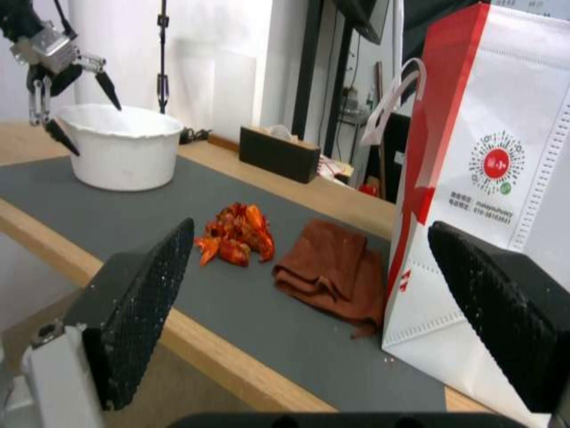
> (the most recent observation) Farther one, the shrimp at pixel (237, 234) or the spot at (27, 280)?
the spot at (27, 280)
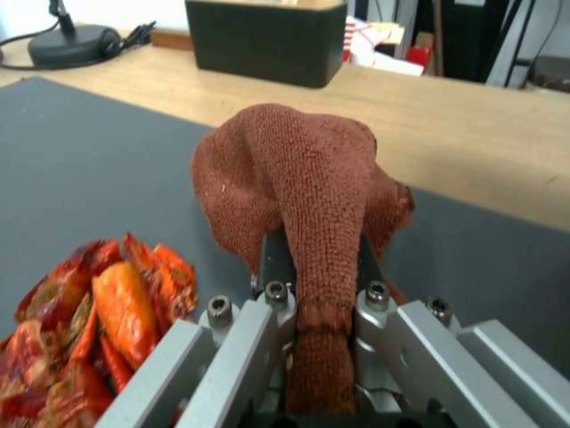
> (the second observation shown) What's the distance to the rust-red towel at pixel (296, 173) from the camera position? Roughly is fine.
roughly 5 inches
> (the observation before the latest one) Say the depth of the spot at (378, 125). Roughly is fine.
roughly 16 inches
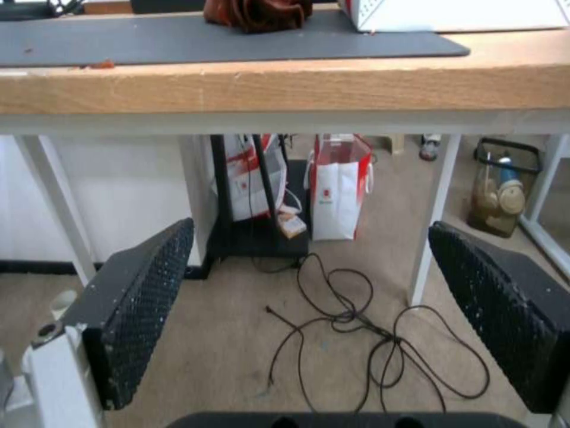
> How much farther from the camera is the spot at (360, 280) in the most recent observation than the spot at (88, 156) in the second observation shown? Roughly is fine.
33 inches
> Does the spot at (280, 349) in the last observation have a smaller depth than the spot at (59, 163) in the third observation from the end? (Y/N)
N
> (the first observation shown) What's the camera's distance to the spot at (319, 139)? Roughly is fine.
roughly 58 inches
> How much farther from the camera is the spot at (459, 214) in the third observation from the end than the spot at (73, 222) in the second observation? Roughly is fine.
2 inches
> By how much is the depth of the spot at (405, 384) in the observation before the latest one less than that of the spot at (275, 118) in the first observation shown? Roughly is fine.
39 inches
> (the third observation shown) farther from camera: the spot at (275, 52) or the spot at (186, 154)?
the spot at (186, 154)
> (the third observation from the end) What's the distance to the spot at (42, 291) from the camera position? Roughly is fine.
roughly 52 inches
